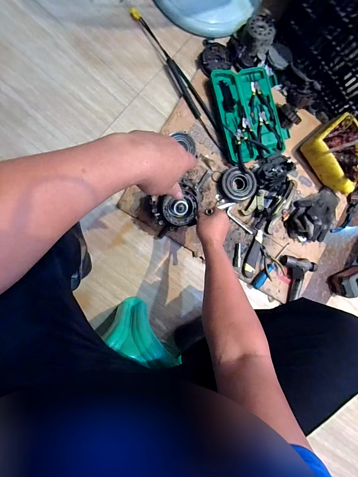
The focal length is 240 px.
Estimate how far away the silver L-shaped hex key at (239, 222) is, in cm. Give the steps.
Opposite edges: (228, 207), (251, 235)
True size across the view ≈ 11.8 cm
Size in pixels = √((251 − 228)² + (235 − 207)²) = 36 px
Distance from the camera = focal length × true size ÷ size in pixels = 240 × 11.8 ÷ 36 = 78.7 cm
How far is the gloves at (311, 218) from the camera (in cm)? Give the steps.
Opposite edges: (328, 189), (305, 241)
True size across the view ≈ 19.1 cm
Size in pixels = √((328 − 305)² + (241 − 189)²) = 57 px
Distance from the camera = focal length × true size ÷ size in pixels = 240 × 19.1 ÷ 57 = 80.4 cm
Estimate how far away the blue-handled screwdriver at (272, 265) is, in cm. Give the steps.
Opposite edges: (289, 242), (254, 288)
True size across the view ≈ 18.9 cm
Size in pixels = √((289 − 254)² + (288 − 242)²) = 58 px
Distance from the camera = focal length × true size ÷ size in pixels = 240 × 18.9 ÷ 58 = 78.2 cm
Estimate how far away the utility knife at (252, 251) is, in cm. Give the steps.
Opposite edges: (260, 229), (245, 277)
True size across the view ≈ 16.3 cm
Size in pixels = √((260 − 245)² + (277 − 229)²) = 50 px
Distance from the camera = focal length × true size ÷ size in pixels = 240 × 16.3 ÷ 50 = 78.2 cm
